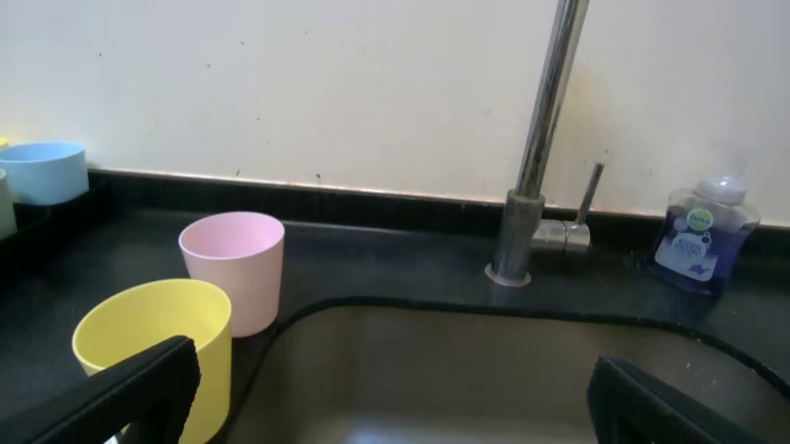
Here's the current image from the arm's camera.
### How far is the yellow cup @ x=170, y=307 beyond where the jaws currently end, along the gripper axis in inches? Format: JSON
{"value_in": 5.2}

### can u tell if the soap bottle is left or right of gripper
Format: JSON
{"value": "right"}

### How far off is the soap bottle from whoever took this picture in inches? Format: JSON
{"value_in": 15.5}

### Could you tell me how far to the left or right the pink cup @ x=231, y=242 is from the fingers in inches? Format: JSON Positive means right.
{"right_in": -5.4}

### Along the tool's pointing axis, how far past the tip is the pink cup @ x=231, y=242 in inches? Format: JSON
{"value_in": 8.3}

